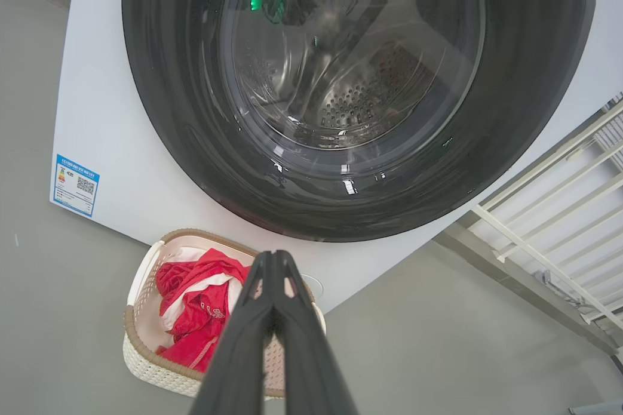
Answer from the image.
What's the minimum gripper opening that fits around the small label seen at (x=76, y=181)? Just about 7.1 centimetres.
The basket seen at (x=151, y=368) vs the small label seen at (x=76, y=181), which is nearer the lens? The basket, I think.
